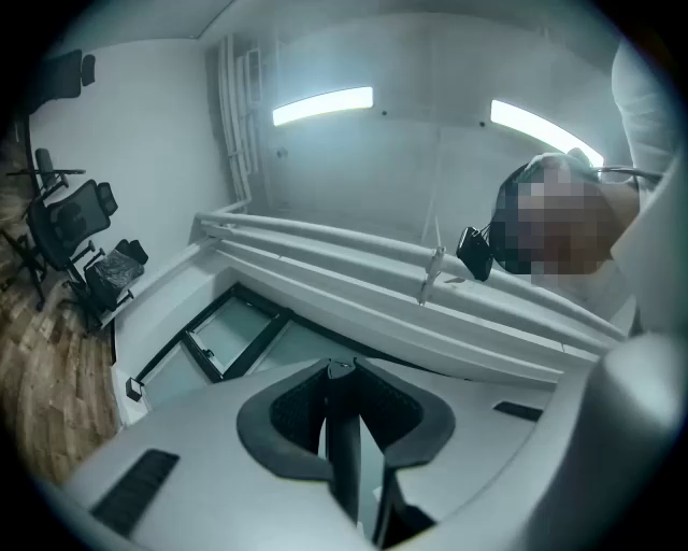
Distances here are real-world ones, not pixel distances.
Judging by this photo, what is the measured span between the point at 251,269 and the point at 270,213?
1.320 m

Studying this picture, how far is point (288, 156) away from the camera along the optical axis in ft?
6.421

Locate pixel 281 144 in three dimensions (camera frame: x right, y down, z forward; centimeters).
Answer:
(-89.7, -191.0, 187.9)

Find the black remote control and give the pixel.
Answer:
(342,456)

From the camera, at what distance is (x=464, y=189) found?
130.3 cm

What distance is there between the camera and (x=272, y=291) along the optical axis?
1.493 m

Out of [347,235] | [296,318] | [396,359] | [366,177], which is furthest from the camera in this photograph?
[366,177]

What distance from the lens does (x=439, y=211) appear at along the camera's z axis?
1545 mm

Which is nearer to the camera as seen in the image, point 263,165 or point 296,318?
point 296,318

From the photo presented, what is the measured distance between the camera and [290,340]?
4.513 feet

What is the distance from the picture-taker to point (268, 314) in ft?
5.110

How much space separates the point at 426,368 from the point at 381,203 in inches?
69.25

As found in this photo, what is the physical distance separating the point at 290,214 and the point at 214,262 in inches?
51.19

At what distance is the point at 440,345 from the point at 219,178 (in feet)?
11.576

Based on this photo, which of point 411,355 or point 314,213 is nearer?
point 411,355

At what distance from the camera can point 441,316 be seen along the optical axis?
102.3 centimetres

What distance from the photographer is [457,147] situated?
112.4cm

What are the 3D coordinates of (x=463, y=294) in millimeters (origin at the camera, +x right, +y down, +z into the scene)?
(733, 106, 855)
